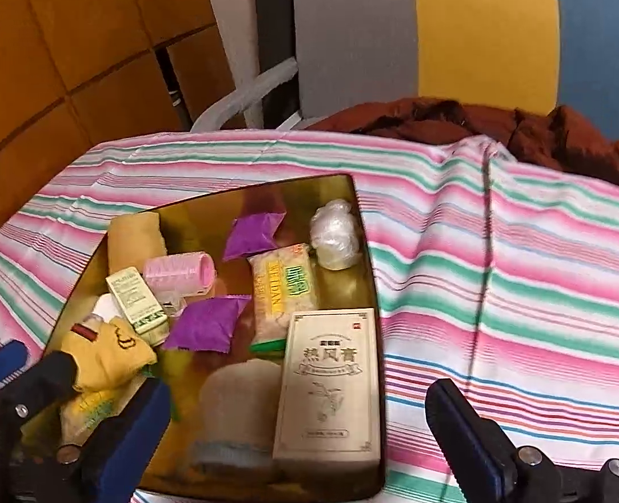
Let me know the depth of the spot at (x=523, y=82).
69.4 cm

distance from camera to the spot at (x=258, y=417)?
16.6 cm

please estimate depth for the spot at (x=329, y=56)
92.7 cm

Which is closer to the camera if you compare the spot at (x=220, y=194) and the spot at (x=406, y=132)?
the spot at (x=220, y=194)

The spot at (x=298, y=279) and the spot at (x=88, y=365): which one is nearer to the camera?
the spot at (x=88, y=365)

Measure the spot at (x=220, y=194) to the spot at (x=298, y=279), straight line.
13.4 cm

